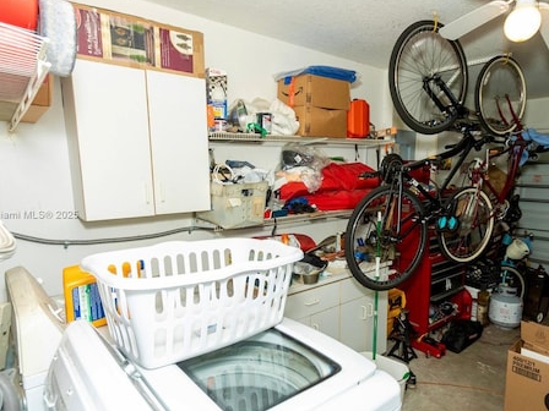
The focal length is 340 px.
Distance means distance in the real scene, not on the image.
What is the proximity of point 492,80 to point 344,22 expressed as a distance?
174cm

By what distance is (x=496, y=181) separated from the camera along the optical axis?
3.76 metres

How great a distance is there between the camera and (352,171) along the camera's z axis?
2.58 m

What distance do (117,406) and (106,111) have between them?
150 cm

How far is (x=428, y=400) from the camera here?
222cm

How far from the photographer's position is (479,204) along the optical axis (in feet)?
9.60

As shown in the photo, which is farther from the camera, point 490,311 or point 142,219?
point 490,311

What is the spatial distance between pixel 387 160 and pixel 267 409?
6.78ft

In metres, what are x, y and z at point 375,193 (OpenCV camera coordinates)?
(0.71, -0.08, 2.27)

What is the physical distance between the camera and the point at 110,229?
80.7 inches

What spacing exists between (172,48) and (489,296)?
364 centimetres

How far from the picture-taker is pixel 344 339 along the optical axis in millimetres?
2517

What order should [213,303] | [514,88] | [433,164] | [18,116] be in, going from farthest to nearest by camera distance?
1. [514,88]
2. [433,164]
3. [18,116]
4. [213,303]

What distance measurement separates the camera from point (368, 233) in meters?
2.75

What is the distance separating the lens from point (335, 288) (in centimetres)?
242

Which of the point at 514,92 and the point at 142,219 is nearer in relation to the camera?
the point at 142,219

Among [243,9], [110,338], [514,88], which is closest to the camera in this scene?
[110,338]

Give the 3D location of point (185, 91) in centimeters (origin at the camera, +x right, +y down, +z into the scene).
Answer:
(-48, -64, 197)

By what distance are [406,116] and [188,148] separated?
1.49 meters

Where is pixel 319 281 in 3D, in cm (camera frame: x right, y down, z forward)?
(33, 55, 235)

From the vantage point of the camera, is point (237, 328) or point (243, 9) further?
point (243, 9)

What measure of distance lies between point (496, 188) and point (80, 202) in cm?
407

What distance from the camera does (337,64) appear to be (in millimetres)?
2928
